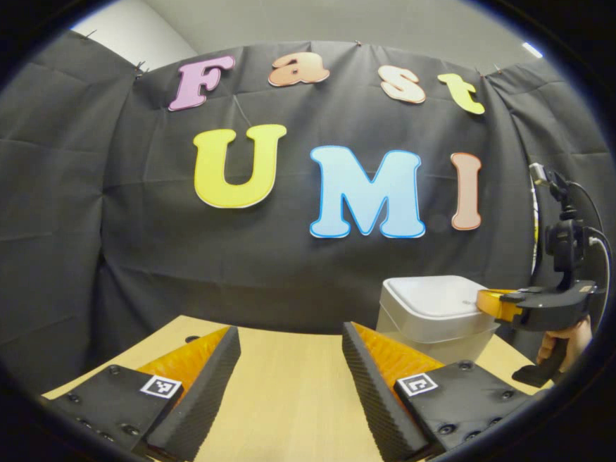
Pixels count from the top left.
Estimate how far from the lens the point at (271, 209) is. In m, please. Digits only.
0.747
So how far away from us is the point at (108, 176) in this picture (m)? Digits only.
0.731
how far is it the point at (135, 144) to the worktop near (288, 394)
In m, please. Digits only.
1.226
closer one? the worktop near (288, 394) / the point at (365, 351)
point at (365, 351)
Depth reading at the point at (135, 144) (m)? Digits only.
0.739
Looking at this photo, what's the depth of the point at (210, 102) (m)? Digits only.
0.757
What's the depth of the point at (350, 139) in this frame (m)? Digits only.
0.741
